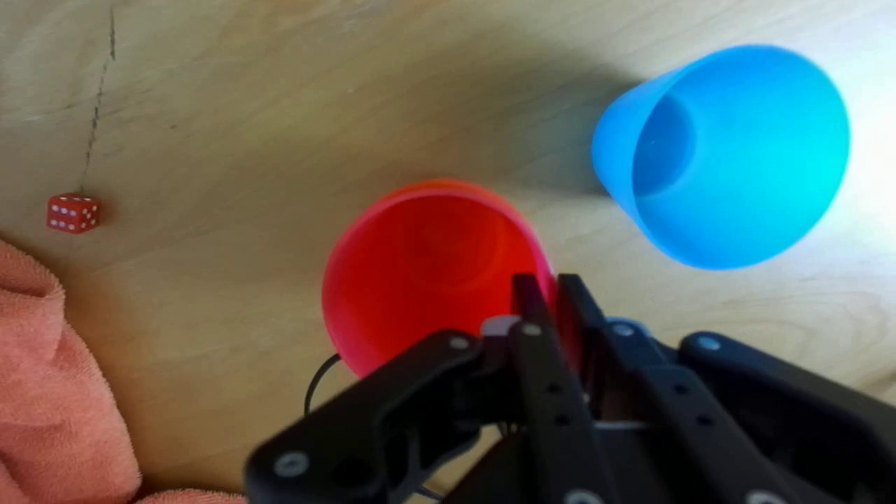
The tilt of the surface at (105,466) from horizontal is 34 deg.
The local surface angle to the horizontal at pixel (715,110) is 82 deg.
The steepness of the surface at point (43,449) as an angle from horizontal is 7 deg.
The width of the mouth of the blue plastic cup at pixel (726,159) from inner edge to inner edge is 69 millimetres.
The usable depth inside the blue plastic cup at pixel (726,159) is 83 millimetres.
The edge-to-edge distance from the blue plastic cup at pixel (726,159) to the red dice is 241 millimetres.
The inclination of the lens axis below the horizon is 73 deg.
